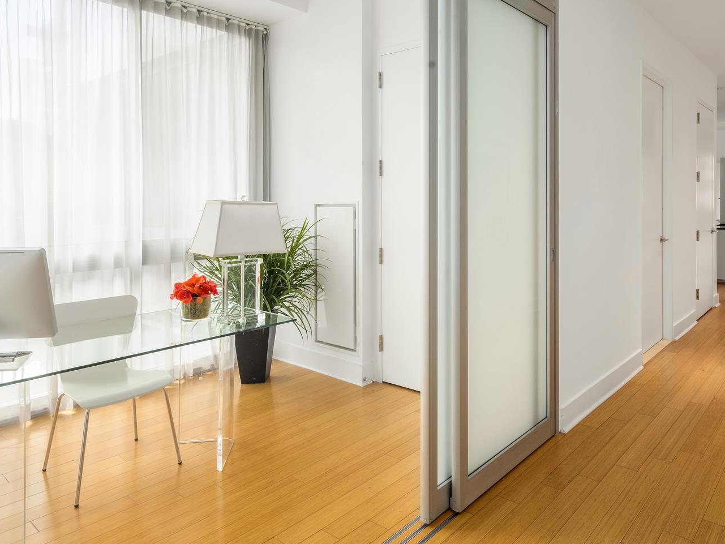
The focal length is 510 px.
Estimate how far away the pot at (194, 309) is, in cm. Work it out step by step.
Endpoints: (181, 307), (211, 307)
Real size: about 16.3 cm
Size in the image = 211 - 181 = 30 px
Distance = focal length * real size / size in the image = 510 * 16.3 / 30 = 277.1 cm
